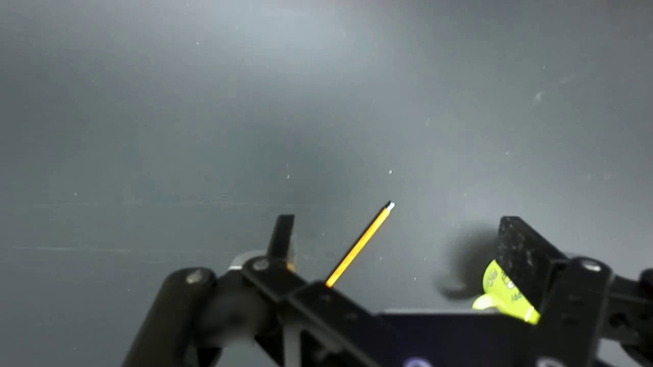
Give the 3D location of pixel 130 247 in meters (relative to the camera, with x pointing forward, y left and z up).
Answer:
(0.447, 0.236, -0.074)

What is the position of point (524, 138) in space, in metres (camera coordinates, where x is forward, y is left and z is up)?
(0.451, -0.236, 0.056)

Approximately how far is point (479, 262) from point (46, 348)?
0.566m

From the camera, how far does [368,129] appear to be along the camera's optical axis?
0.431 meters

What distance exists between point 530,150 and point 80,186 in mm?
528

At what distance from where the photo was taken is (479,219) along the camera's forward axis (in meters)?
0.473

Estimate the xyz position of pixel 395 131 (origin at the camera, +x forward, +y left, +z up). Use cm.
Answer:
(43.4, -7.7, 6.3)

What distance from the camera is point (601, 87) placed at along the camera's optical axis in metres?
0.441

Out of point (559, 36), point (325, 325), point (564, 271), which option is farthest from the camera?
point (559, 36)

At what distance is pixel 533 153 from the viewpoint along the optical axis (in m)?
0.456

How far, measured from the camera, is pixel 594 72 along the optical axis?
43.6 cm

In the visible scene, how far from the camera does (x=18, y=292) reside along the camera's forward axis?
0.452m

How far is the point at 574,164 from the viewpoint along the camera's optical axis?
0.465 metres

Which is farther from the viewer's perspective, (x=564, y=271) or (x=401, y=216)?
(x=401, y=216)

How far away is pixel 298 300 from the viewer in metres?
0.091

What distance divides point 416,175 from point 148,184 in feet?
1.026

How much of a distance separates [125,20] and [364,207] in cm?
32.6

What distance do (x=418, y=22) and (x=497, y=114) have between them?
0.467ft

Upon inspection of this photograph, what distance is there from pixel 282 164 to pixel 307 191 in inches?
1.71

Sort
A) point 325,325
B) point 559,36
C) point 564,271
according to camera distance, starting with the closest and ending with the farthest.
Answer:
point 325,325, point 564,271, point 559,36

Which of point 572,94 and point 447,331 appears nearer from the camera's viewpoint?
point 447,331

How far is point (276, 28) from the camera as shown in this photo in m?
0.394

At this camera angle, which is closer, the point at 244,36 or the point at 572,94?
the point at 244,36
